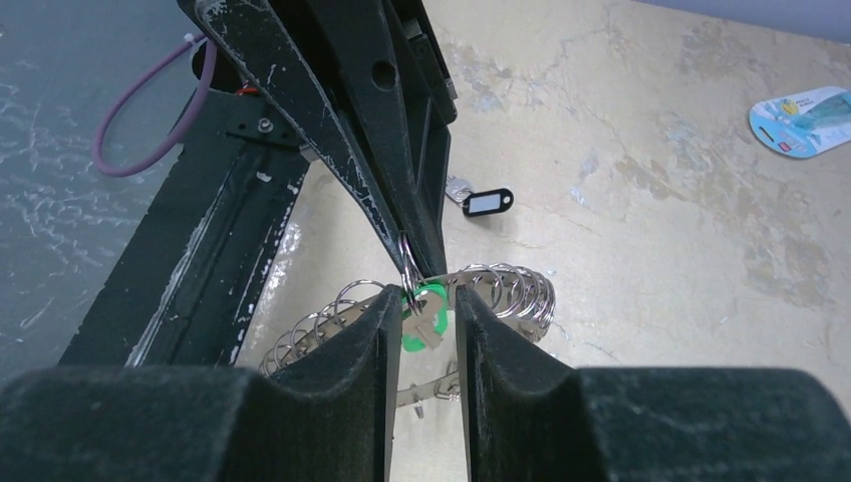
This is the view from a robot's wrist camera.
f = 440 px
in the photo, does the black-tagged key at (486,203) have to go down or up to get to the green key tag at (411,343)?

down

Tell me: right or left, which direction moves the gripper away from the black-tagged key at (486,203)?

left

Seen from the camera, does the green key tag at (411,343) have to move closer or farther to get over to the black-tagged key at (486,203)?

farther

